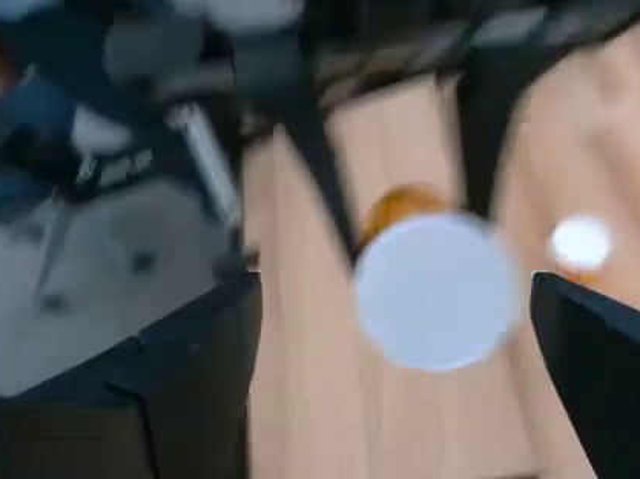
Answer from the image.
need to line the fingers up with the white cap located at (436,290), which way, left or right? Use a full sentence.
Measured against the claw, the white cap located at (436,290) lies right.

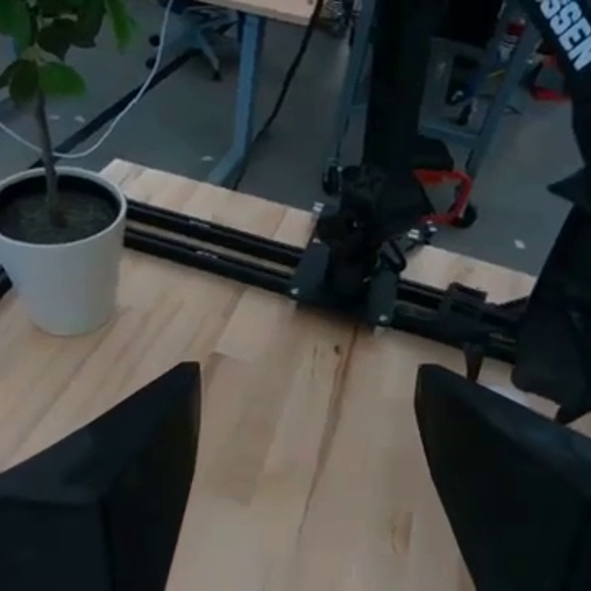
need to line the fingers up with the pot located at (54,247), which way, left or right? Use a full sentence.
Measured against the claw, the pot located at (54,247) lies left.

